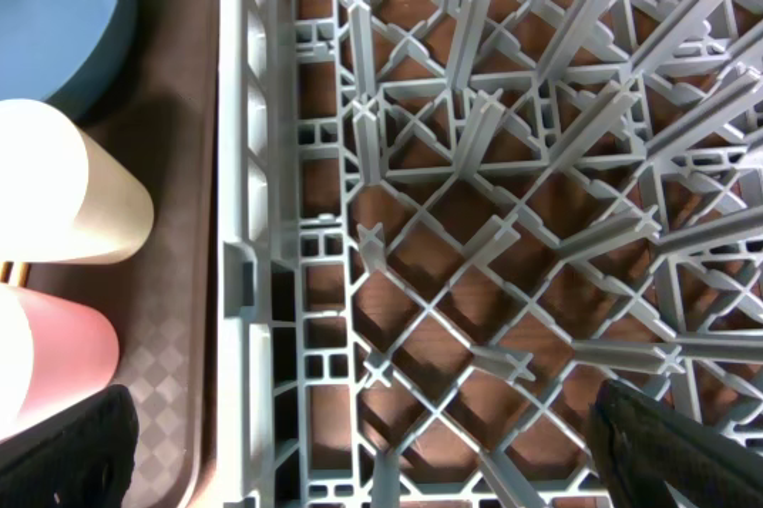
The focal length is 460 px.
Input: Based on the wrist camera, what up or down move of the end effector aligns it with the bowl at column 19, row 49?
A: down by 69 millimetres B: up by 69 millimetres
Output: B: up by 69 millimetres
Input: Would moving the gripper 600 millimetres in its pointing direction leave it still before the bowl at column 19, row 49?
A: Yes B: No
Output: B: No
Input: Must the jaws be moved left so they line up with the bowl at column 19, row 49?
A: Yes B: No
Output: A: Yes
